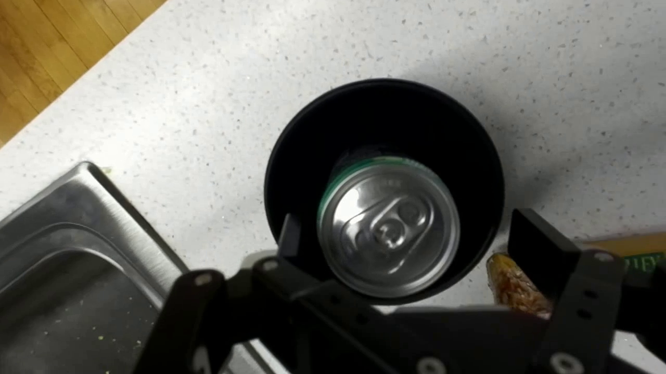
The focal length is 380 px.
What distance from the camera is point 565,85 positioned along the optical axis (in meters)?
0.22

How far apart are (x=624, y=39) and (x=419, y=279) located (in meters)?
0.18

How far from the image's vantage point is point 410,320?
0.09 m

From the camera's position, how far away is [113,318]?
12.18 inches

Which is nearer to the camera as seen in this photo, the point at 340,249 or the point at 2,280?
the point at 340,249

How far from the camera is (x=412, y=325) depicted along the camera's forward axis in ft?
0.29

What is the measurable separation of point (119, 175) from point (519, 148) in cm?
26.8

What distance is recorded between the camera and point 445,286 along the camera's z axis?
207 mm

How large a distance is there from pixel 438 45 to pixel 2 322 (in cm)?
41.1

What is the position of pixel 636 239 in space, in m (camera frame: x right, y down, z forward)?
(0.188, 0.033, 0.239)

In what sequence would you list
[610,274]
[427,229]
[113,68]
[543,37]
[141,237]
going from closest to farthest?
[610,274], [427,229], [543,37], [113,68], [141,237]

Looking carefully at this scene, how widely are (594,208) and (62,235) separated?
372 millimetres

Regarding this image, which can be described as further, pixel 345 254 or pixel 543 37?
pixel 543 37

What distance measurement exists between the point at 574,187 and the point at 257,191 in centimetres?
20.5

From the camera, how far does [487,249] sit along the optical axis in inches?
7.96

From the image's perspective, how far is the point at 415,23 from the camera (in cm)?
22.3

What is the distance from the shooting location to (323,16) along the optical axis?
0.744 ft

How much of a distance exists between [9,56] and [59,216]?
1.31m

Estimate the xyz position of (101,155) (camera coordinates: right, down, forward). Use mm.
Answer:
(-163, -22, 267)

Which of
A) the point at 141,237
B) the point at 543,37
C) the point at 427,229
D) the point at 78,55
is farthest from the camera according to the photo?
the point at 78,55

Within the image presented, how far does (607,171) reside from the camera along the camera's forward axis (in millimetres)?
234

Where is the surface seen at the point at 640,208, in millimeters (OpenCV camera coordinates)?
(190, 13, 238)

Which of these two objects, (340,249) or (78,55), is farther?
(78,55)
